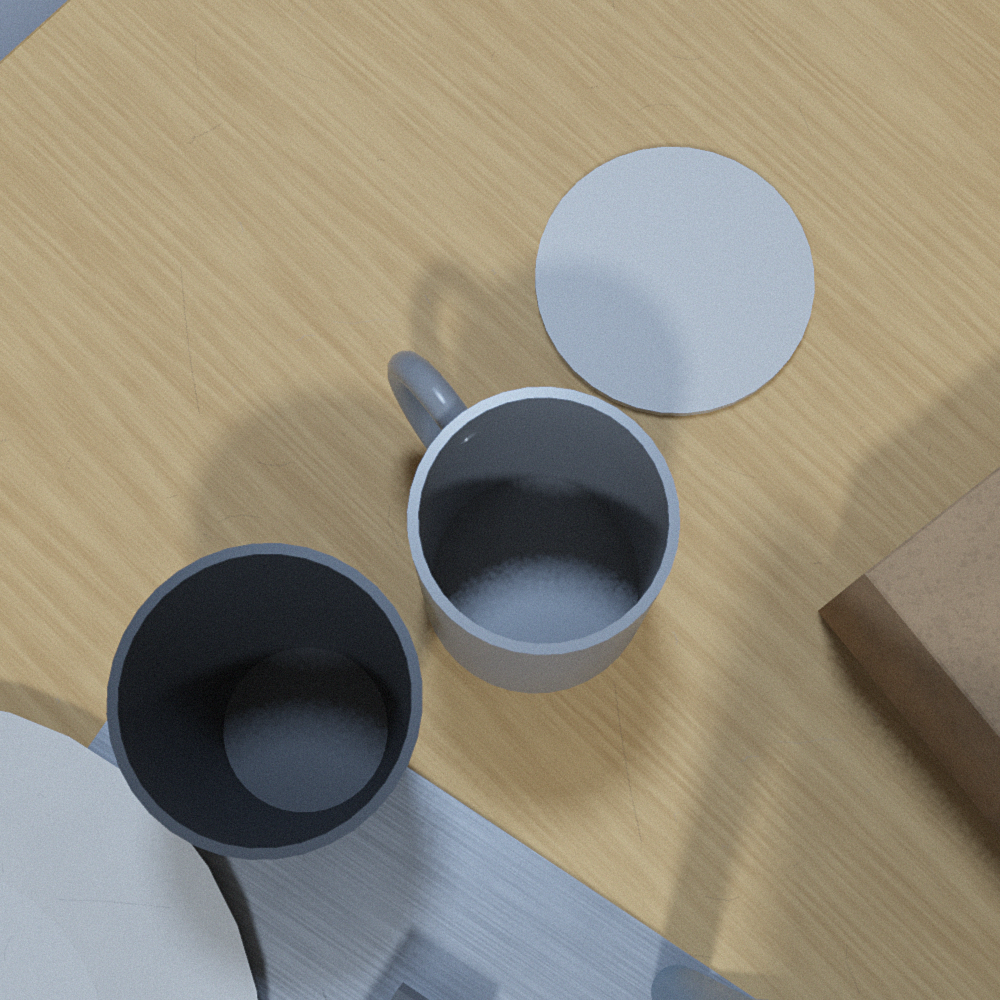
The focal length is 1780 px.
The cup at column 264, row 701 is roughly 8 centimetres across.
The cup at column 264, row 701 lies at roughly 58 centimetres from the camera.
Width-wise, the mug at column 534, row 527 comes in at 7 centimetres.
The span of the coaster from edge to edge is 10 centimetres.
The cup at column 264, row 701 lies at a distance from the coaster at column 674, row 281 of about 20 centimetres.
